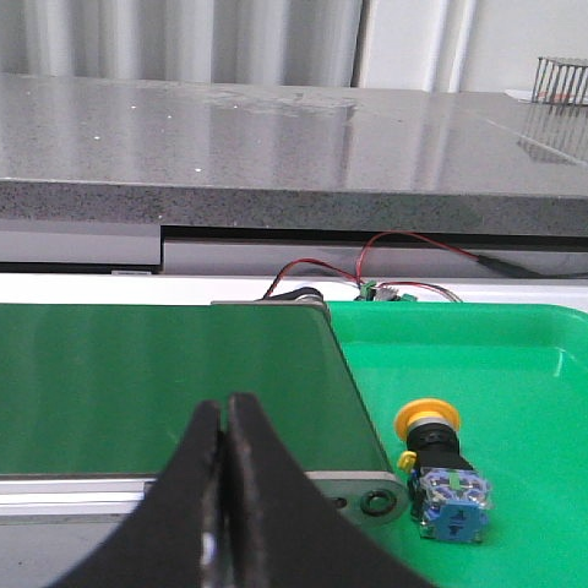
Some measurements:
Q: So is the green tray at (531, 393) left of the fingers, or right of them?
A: right
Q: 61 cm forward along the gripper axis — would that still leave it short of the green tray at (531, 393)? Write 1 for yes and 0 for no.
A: 0
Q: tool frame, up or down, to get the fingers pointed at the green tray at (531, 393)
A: down
